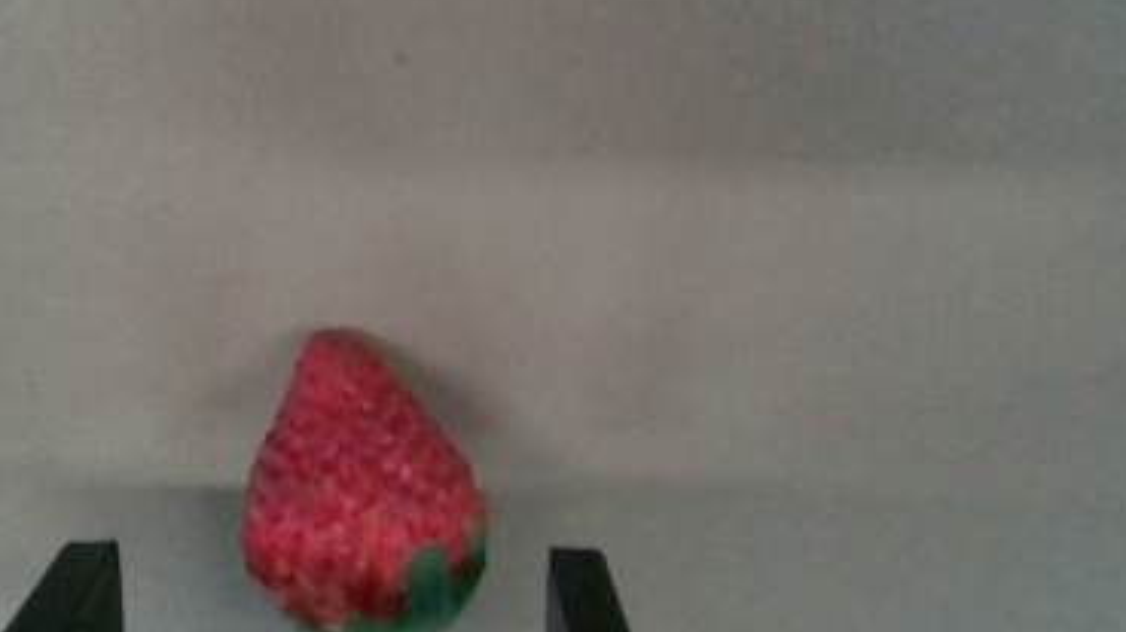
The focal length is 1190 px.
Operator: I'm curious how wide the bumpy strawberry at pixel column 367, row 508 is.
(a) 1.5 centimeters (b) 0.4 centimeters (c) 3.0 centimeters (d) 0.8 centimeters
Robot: c
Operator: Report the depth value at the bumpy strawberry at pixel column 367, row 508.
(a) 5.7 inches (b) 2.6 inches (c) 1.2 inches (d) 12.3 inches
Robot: a
